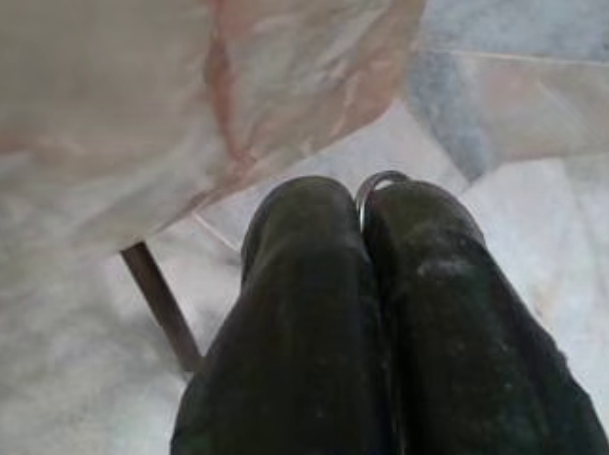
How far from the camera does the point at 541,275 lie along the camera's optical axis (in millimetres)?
791

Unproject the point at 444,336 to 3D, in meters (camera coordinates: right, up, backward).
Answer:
(0.012, -0.009, -0.064)

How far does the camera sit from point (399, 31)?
0.474 metres

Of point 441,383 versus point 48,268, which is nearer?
point 441,383

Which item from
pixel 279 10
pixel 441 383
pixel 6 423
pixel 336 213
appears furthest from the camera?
pixel 6 423

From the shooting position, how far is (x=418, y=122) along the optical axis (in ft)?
2.739

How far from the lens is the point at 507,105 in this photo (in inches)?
33.51

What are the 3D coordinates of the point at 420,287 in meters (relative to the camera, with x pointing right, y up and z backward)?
(0.010, -0.005, -0.069)

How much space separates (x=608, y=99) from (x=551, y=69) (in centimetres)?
7.3

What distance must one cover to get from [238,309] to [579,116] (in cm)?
85.7

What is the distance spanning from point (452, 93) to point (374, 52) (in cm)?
39.2

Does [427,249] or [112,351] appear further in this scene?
[112,351]

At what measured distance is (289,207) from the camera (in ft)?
0.283

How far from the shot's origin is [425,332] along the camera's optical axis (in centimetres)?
6.5

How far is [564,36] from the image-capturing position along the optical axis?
887 millimetres

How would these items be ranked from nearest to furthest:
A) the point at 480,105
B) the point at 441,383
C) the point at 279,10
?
1. the point at 441,383
2. the point at 279,10
3. the point at 480,105

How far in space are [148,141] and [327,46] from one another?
11.7 cm

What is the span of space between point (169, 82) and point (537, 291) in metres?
0.524

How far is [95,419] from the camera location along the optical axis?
70.3 centimetres

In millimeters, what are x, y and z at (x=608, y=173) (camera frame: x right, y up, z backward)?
(335, 60, -836)

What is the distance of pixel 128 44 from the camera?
1.112 ft

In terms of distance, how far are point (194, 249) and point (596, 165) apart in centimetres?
44.8

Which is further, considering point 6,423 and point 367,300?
point 6,423
